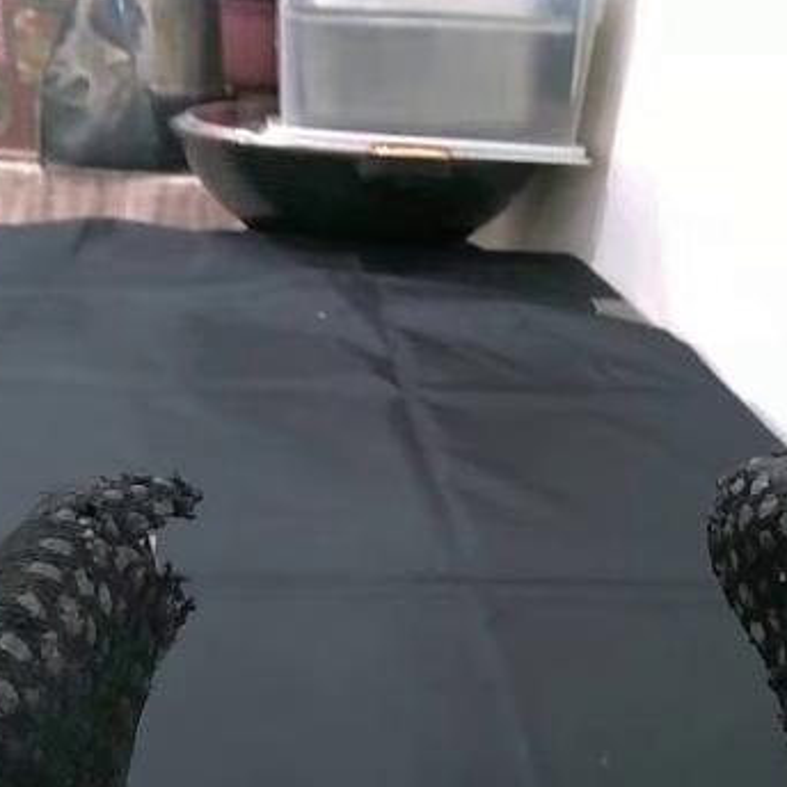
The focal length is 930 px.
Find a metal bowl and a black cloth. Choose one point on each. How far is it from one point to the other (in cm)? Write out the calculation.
Metal bowl: pixel (396, 193), depth: about 77.3 cm
Black cloth: pixel (463, 753), depth: about 26.3 cm
Gap across the image: about 29.9 cm
Depth gap = 77.3 - 26.3 = 51.0 cm
Straight-line distance = sqrt(gap across the image^2 + depth gap^2) = sqrt(29.9^2 + 51.0^2) = 59.1 cm
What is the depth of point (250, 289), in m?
0.658
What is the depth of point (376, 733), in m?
0.267
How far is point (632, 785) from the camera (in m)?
0.256
